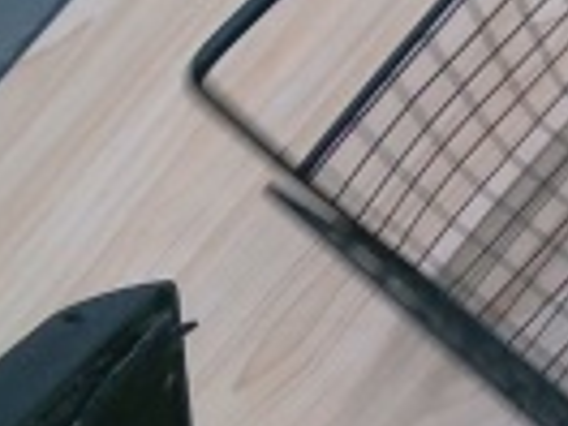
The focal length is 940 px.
Which one's further back, the spot at pixel <531, 299> or the spot at pixel <200, 410>? Answer in a sentence.
The spot at pixel <200, 410> sits farther back.
Is the spot at pixel <535, 75> at less than 10 centimetres from the camera?
no
What is the depth value of the spot at pixel <221, 281>? Use centimeters. Answer in a sentence.
That's 31.4 centimetres.
Find the real distance, not the image one, between the spot at pixel <393, 346> and the spot at pixel <535, 75>. Use centimeters. Tell me briefly.
Approximately 9.4 centimetres.
Checking: how far is the spot at pixel <2, 83> from my camera right now? Use centimeters. Answer in a sentence.
Its depth is about 40.4 centimetres.
Report the depth value at the spot at pixel <393, 346>. Use centimeters. Answer in a sentence.
It's 27.4 centimetres away.
